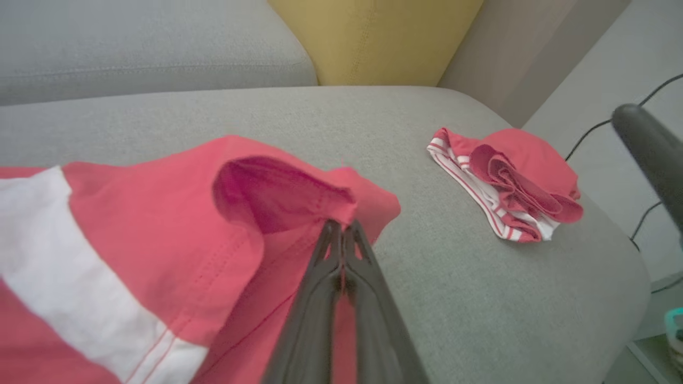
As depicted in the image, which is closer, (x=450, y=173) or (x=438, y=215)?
(x=438, y=215)

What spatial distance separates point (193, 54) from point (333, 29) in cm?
27.3

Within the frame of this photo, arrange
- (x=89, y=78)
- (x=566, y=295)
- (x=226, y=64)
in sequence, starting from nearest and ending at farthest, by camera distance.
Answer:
(x=566, y=295)
(x=89, y=78)
(x=226, y=64)

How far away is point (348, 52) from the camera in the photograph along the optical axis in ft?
1.72

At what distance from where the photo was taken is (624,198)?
0.65 m

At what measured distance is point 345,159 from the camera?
0.935 feet

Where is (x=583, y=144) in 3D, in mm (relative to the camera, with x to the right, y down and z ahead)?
(662, -161, 689)

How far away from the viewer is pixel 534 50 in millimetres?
509

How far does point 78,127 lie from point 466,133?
0.48 m

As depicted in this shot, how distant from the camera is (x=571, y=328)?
0.814 feet

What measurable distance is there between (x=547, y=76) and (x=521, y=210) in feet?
1.75

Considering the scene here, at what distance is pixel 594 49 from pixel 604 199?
38.5 cm

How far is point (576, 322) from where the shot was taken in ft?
0.83

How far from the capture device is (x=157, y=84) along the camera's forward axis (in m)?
0.40

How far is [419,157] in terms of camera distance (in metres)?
0.33

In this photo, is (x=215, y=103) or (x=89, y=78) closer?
(x=215, y=103)

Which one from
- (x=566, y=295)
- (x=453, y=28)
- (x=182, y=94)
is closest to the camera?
(x=566, y=295)

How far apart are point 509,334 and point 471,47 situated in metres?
0.64

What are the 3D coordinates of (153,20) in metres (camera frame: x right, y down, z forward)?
(-0.316, -0.309, 0.420)

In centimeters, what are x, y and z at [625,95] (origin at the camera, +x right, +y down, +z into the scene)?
(68.1, -26.1, 58.6)

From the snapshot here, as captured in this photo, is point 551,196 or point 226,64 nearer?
point 551,196

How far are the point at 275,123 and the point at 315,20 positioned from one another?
1.337 feet

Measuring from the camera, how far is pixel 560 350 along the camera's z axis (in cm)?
23.2
